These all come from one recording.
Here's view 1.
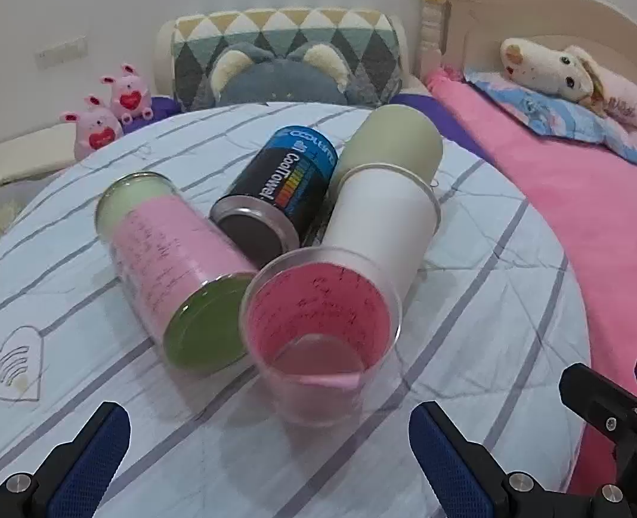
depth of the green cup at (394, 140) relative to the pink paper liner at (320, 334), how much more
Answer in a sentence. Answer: Taking the pink paper liner at (320, 334) as the reference, the green cup at (394, 140) is farther away by 5.3 cm.
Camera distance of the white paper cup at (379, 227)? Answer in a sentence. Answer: The white paper cup at (379, 227) appears at a camera distance of 20.1 cm.
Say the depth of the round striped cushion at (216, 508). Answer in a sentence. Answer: The estimated depth of the round striped cushion at (216, 508) from the camera is 13.7 cm.
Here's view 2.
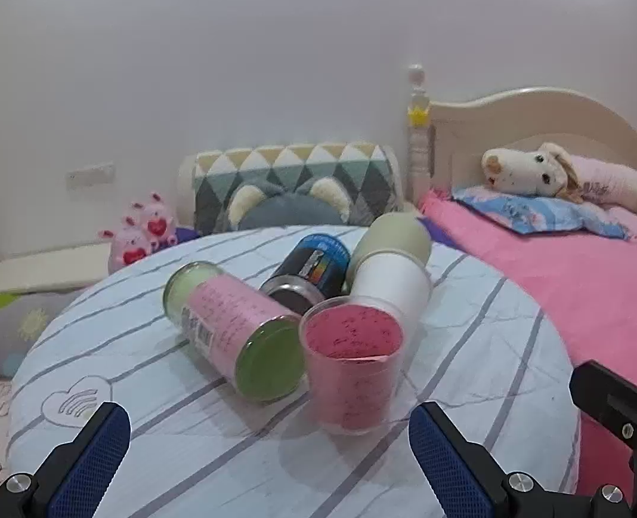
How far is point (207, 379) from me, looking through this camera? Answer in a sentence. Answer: The estimated depth of point (207, 379) from the camera is 25.8 cm.
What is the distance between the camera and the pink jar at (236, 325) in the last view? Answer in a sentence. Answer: The z-distance from the camera to the pink jar at (236, 325) in the last view is 22.9 cm.
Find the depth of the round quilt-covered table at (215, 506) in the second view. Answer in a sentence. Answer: The round quilt-covered table at (215, 506) in the second view has a depth from the camera of 15.7 cm.
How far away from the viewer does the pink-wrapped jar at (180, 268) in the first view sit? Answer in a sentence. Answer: The range from the camera to the pink-wrapped jar at (180, 268) in the first view is 16.4 cm.
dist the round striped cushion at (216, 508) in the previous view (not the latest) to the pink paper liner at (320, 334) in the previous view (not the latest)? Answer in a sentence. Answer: The Euclidean distance from the round striped cushion at (216, 508) in the previous view (not the latest) to the pink paper liner at (320, 334) in the previous view (not the latest) measures 11.4 cm.
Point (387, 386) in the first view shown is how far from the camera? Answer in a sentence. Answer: The range from the camera to point (387, 386) in the first view shown is 19.1 cm.
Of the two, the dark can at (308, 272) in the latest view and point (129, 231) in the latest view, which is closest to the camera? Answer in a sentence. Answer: From the camera's viewpoint, the closer of the dark can at (308, 272) in the latest view and point (129, 231) in the latest view is the dark can at (308, 272) in the latest view.
